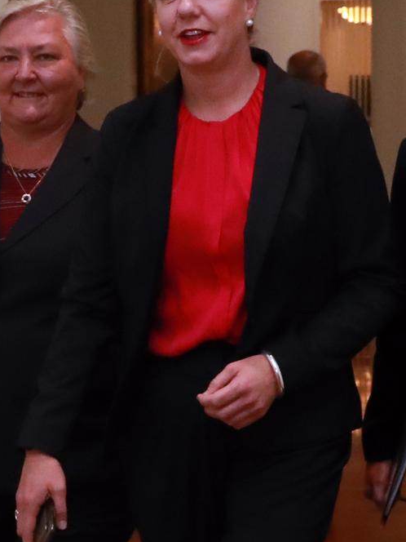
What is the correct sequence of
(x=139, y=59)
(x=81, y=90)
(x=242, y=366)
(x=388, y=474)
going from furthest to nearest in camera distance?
(x=139, y=59) > (x=81, y=90) > (x=388, y=474) > (x=242, y=366)

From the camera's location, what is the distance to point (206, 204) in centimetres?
227

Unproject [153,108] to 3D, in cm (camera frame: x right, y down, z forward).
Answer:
(-9, -31, 240)

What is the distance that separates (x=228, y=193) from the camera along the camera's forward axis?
2.26 metres

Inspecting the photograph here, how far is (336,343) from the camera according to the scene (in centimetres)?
225

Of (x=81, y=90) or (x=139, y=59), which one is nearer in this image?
(x=81, y=90)

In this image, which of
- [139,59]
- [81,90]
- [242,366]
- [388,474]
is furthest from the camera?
[139,59]

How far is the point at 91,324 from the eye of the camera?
245 centimetres

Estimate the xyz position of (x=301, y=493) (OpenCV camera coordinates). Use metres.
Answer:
(0.18, 0.40, 2.28)

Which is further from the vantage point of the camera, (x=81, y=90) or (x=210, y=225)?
(x=81, y=90)

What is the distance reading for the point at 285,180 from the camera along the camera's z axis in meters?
2.22

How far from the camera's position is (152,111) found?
2.40 m

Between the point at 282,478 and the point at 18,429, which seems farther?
the point at 18,429

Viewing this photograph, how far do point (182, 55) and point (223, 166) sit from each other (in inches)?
8.6

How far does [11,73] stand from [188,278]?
3.03 feet

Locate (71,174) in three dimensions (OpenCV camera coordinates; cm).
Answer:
(-31, -23, 294)

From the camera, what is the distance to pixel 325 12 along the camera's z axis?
15.7 m

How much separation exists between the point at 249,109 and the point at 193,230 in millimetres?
262

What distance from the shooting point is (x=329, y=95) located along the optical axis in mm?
2318

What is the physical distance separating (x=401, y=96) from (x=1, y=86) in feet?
30.6

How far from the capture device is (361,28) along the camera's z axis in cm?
1610

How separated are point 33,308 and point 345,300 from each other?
0.87 metres

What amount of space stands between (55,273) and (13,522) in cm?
66
